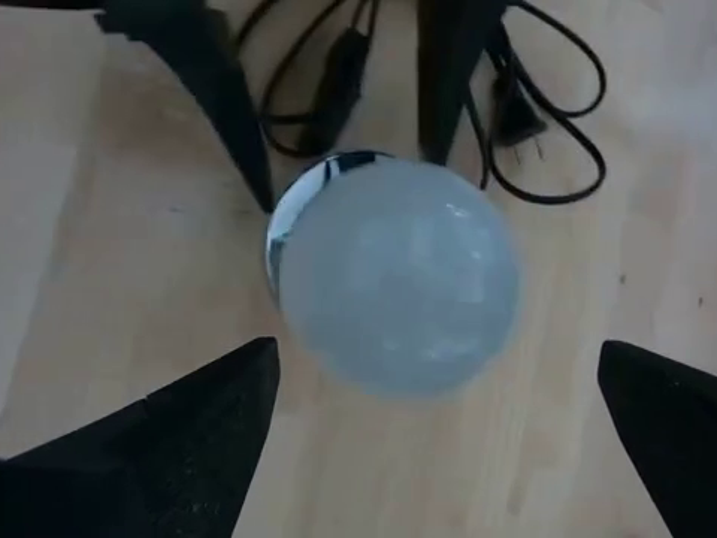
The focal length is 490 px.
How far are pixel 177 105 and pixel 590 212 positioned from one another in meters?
0.24

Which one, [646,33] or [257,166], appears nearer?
[257,166]

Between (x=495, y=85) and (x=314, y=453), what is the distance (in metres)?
0.22

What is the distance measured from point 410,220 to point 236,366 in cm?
4.7

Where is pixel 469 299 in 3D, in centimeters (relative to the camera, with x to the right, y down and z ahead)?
(2.5, 0.7, 10.6)

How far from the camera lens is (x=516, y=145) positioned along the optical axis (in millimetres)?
277

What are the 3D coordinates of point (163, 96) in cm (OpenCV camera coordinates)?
(-8.8, -7.8, 22.6)

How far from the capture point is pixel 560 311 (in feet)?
0.94

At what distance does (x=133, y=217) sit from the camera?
0.22 meters

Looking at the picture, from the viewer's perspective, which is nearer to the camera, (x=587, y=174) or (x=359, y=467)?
(x=359, y=467)

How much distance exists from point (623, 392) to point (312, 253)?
0.234ft

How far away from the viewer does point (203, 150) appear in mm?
231

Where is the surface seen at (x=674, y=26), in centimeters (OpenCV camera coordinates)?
(21.1, -16.3, 31.0)

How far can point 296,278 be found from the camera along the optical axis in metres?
0.12

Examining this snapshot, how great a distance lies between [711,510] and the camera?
70 mm

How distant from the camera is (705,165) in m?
0.32

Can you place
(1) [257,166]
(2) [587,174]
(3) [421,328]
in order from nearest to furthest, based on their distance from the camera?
(3) [421,328]
(1) [257,166]
(2) [587,174]

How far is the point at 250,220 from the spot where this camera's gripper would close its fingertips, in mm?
152

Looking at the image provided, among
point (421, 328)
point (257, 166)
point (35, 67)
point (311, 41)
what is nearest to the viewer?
point (421, 328)

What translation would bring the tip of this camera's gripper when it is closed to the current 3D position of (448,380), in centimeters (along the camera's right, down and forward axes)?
(0.4, 0.7, 0.3)

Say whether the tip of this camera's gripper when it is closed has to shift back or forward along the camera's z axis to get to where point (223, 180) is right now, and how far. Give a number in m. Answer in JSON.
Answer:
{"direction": "forward", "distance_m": 0.125}

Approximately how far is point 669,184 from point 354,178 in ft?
0.94

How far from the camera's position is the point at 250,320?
0.777 feet

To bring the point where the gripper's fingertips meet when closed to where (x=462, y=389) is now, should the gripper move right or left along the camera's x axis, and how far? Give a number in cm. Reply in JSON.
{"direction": "right", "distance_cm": 4.1}

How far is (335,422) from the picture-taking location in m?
0.25

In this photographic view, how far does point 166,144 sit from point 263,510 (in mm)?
180

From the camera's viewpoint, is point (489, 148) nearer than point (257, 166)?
No
